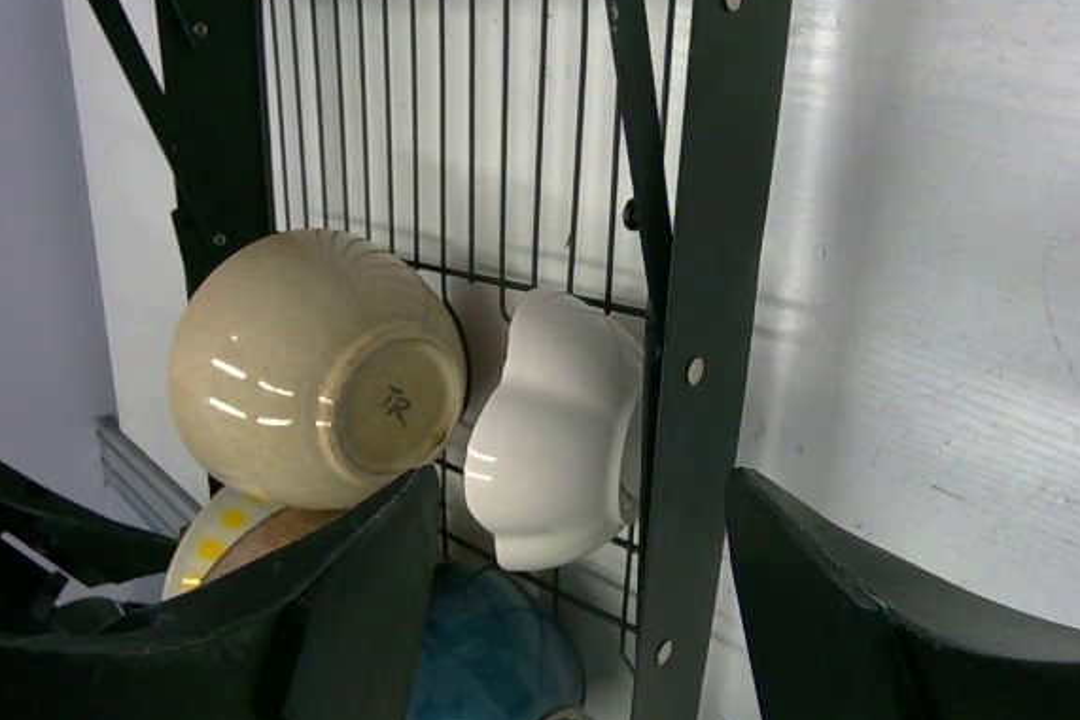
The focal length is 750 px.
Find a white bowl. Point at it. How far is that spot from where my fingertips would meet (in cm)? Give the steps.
Where the fingertips would meet: pixel (581, 482), depth ≈ 14.9 cm
White bowl: pixel (555, 446), depth ≈ 22.2 cm
Ahead = object depth - fingertip depth = 22.2 - 14.9 = 7.3 cm
Right of the fingertips ≈ -0.8 cm
Down from the fingertips ≈ -0.2 cm
Straight-line distance = √(ahead² + right² + down²) = √(7.3² + (-0.8)² + (-0.2)²) = 7.3 cm
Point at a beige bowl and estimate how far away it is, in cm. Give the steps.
Position in the image: (318, 367)
Opposite edges: (183, 440), (437, 298)
Size in pixels = √((437 - 183)² + (440 - 298)²) = 291 px
Real size ≈ 10.7 cm
Distance = focal length × real size / size in pixels = 750 × 10.7 / 291 = 27.6 cm
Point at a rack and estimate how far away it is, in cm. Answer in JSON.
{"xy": [356, 74], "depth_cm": 34.8}
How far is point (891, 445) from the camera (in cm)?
23.2
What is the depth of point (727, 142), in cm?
19.1
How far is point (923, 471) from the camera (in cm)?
22.7
